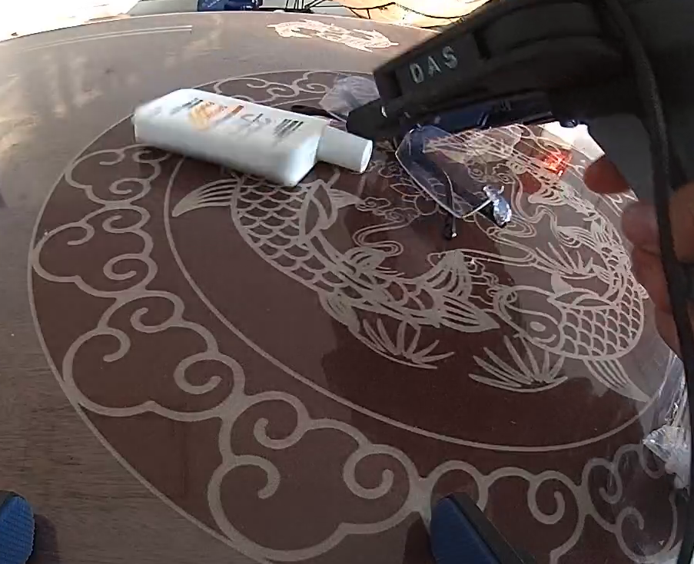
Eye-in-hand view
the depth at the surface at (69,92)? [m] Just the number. 0.258
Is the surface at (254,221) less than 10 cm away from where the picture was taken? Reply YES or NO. NO
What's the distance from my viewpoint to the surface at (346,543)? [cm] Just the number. 10.4
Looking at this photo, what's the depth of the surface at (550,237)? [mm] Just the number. 221
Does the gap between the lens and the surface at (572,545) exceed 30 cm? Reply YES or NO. NO
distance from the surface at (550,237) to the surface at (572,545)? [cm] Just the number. 14.7
